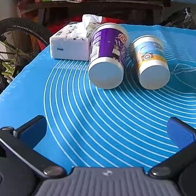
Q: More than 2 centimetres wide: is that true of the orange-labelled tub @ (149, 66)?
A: yep
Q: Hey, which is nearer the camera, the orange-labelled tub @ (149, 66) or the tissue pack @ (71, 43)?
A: the orange-labelled tub
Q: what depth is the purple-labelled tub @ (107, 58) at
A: 26.5 centimetres
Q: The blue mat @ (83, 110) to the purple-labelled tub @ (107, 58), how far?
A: 8.1 centimetres
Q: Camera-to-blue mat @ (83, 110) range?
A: 24.6 centimetres
